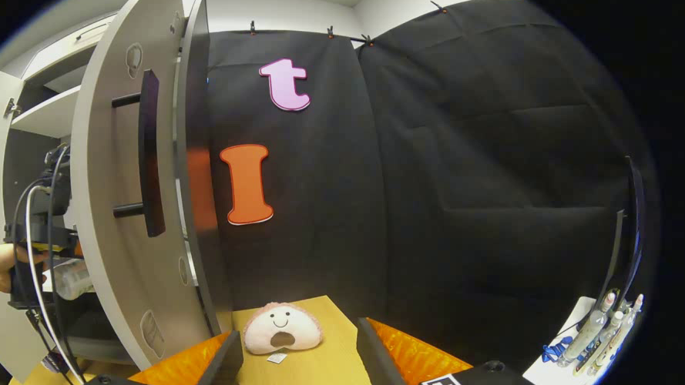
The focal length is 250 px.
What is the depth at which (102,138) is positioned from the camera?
0.10 meters

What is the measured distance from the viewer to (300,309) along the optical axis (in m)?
0.57

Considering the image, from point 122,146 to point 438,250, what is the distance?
35.72 inches

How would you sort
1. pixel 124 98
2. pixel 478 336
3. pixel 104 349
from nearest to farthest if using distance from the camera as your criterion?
pixel 124 98 < pixel 104 349 < pixel 478 336

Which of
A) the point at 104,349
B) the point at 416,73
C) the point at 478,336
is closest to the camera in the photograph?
the point at 104,349

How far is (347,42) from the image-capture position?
1023 mm

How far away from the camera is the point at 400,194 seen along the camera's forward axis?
95.0 centimetres

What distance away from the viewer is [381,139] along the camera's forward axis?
1006 mm

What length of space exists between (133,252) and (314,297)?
33.45 inches

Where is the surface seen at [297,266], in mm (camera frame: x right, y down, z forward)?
(-160, 308, 857)

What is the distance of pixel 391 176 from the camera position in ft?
3.21

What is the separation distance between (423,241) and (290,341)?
60.5cm

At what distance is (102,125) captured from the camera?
0.10 meters

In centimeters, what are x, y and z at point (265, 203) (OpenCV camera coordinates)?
(-26.7, 4.2, 82.4)

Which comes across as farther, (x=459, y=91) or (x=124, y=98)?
(x=459, y=91)

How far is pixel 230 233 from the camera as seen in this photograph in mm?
768

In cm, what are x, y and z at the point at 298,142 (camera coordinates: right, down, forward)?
(-15.5, -21.5, 88.5)

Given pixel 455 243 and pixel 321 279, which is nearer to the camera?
pixel 455 243

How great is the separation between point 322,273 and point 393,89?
35.59 inches

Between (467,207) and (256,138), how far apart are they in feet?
2.53

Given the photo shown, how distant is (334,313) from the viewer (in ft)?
2.46

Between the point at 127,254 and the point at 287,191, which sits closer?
the point at 127,254

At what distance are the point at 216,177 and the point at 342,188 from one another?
465 millimetres
